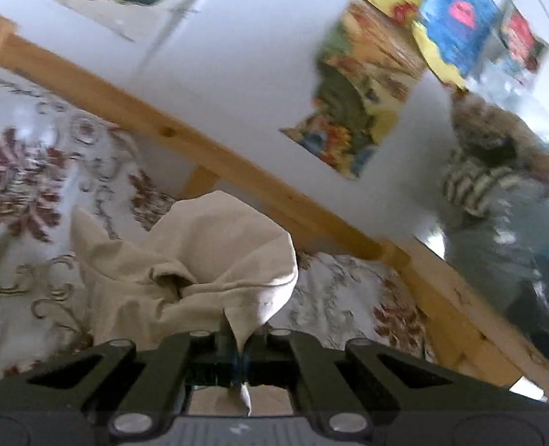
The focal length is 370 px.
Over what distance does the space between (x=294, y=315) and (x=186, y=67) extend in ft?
1.710

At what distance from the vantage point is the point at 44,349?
0.269 metres

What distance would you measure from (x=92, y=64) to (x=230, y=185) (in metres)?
0.379

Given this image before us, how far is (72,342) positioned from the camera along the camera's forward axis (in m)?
0.303

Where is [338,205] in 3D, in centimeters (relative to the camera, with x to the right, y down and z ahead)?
(16.0, -4.3, 90.5)

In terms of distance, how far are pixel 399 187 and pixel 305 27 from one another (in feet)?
1.564

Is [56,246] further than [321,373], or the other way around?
[56,246]

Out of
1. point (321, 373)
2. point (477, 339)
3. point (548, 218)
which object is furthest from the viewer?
point (477, 339)

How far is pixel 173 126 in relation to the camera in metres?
0.657

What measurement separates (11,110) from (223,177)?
1.403 ft

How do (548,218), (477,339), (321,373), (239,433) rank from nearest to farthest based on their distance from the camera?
(239,433), (321,373), (548,218), (477,339)

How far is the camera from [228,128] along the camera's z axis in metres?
0.753

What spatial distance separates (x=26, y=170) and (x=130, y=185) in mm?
223

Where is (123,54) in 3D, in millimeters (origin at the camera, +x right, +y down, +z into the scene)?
(-291, -337, 627)

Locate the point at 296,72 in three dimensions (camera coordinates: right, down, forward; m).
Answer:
(0.053, -0.328, 0.752)

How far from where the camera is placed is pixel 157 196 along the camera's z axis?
65.6cm

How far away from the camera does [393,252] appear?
2.968 feet

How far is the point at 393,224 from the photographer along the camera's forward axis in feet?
3.220

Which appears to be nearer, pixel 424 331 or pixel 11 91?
pixel 11 91

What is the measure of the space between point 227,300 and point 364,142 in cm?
80.1

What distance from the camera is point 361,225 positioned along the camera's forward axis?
3.118ft

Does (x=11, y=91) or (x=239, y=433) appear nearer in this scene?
(x=239, y=433)

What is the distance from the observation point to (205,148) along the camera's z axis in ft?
2.273
